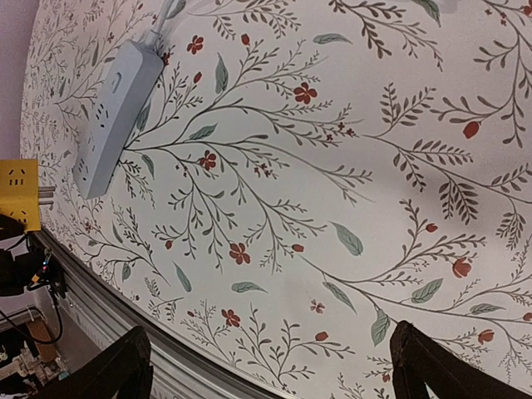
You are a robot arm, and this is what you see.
Work out how far left or right the adapter @ x=135, y=70 is from the claw.
1: right by 0.108 m
2: left by 0.108 m
2: left by 0.108 m
What distance along the pointing axis separates the jaws from the adapter @ x=135, y=70?
1: 0.163 m
2: 0.113 m
1: 0.163 m
Would you say the end effector should go up or down, in its camera view, to point directly at the adapter @ x=135, y=70?
1: up
2: down
1: up
